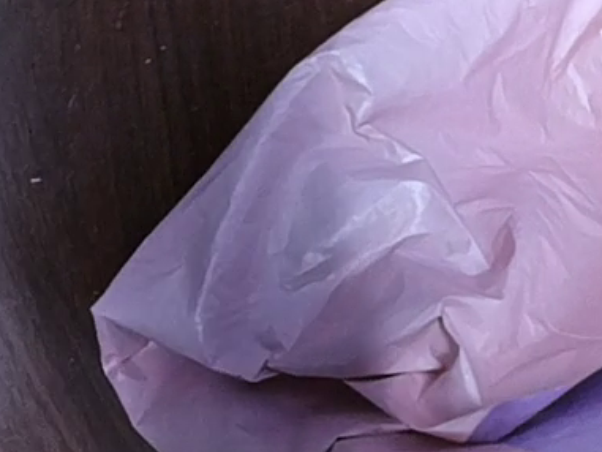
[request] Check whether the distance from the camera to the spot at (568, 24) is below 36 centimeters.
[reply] yes
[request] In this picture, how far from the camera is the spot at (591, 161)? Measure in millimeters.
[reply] approximately 214 millimeters
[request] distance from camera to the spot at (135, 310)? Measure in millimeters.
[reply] approximately 139 millimeters
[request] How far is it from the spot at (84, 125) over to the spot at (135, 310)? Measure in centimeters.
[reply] approximately 5.7 centimeters
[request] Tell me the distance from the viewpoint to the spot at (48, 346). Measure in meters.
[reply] approximately 0.156 meters
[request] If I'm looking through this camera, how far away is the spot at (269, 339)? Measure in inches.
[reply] approximately 5.0 inches
